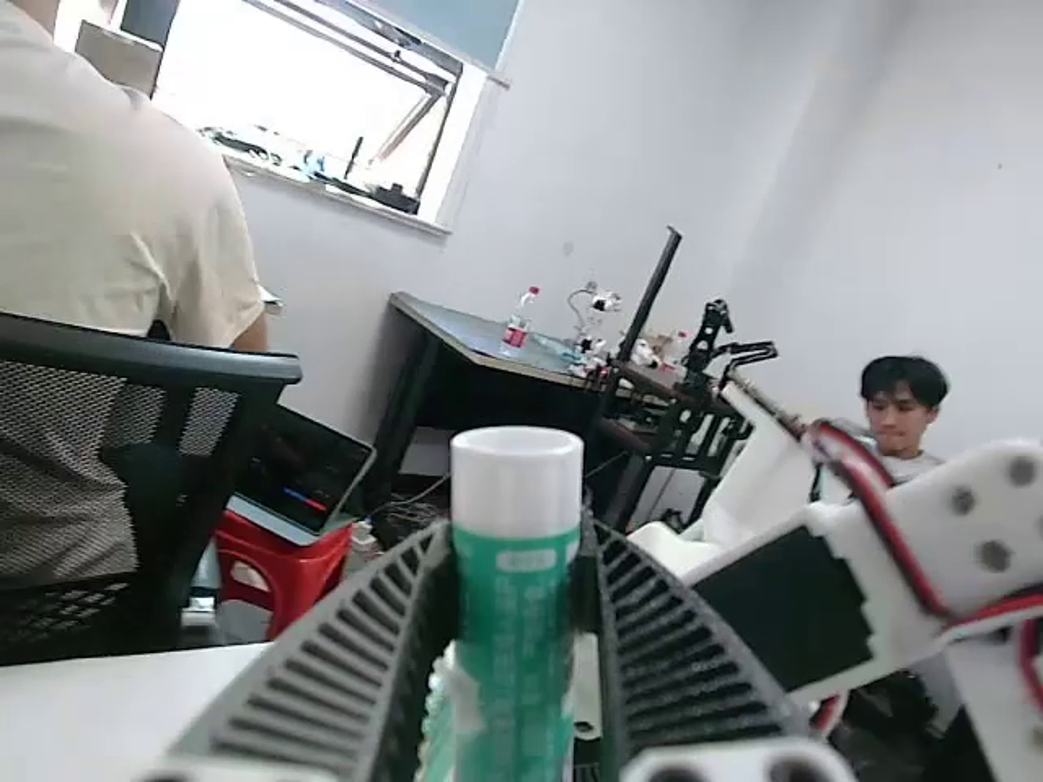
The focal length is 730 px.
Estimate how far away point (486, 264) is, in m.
2.702
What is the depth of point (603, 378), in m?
2.396
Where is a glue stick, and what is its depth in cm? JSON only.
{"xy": [515, 473], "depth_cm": 11.0}
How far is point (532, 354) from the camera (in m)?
2.404
